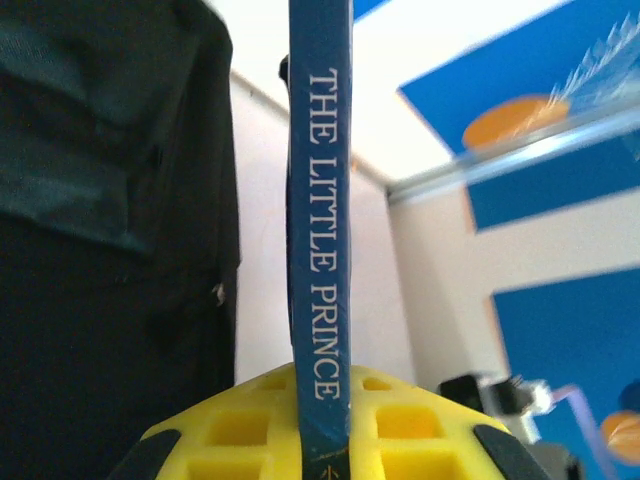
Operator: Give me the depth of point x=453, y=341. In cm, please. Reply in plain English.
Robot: The camera sees point x=453, y=341 at a depth of 69.5 cm.
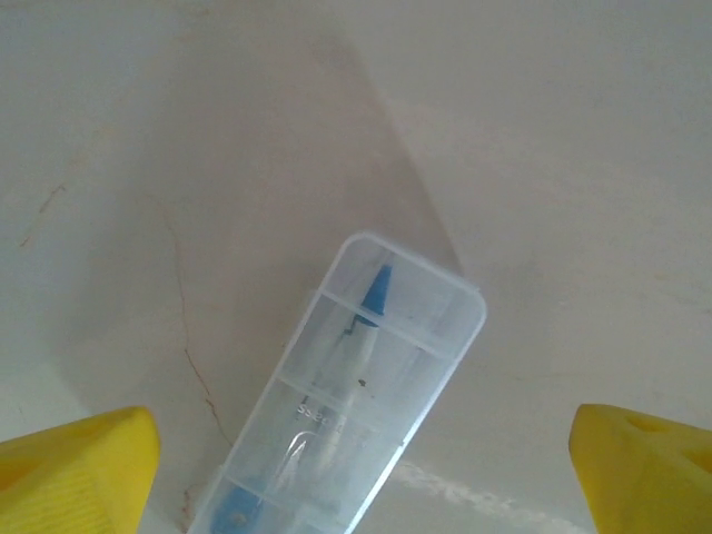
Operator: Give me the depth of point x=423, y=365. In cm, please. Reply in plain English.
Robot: The camera sees point x=423, y=365 at a depth of 13.1 cm.
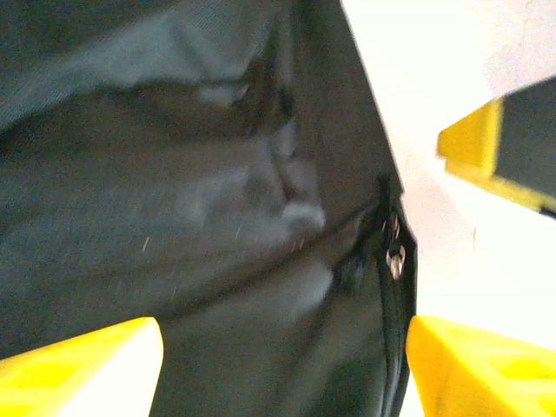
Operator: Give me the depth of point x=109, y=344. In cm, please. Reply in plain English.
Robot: The camera sees point x=109, y=344 at a depth of 7.6 cm.
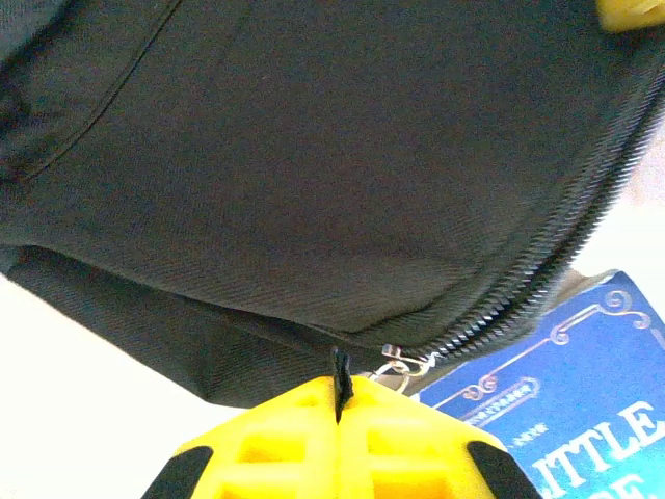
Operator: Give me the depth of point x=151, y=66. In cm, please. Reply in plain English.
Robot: The camera sees point x=151, y=66 at a depth of 21.1 cm.
